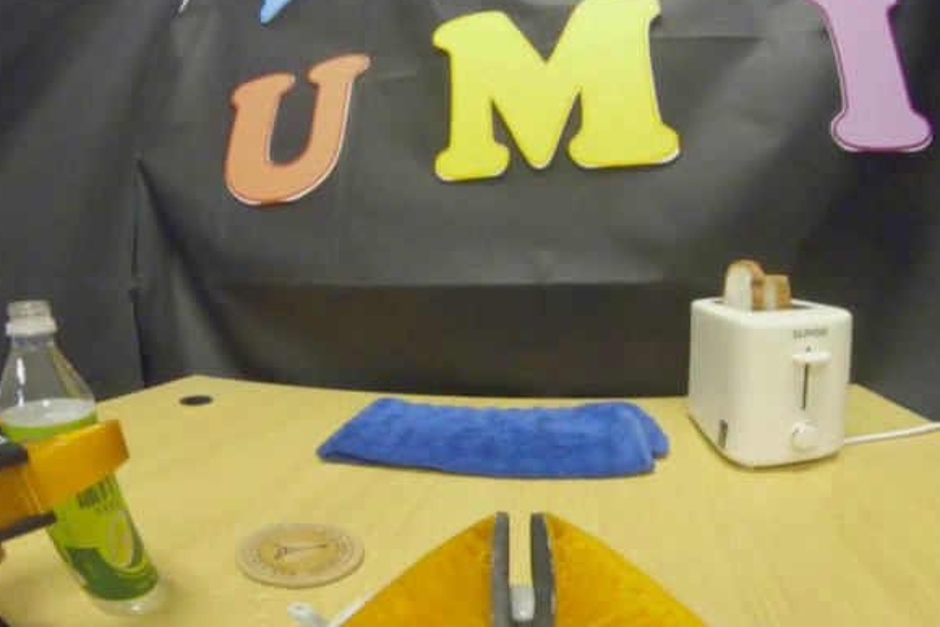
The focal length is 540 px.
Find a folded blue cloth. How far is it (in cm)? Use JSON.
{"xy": [491, 439], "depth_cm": 58.0}
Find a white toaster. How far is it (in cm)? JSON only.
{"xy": [769, 383], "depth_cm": 45.7}
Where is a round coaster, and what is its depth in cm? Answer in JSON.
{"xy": [299, 553], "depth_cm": 33.9}
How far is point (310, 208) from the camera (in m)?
0.849
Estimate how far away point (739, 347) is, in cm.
47.9
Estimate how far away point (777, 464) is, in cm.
47.0
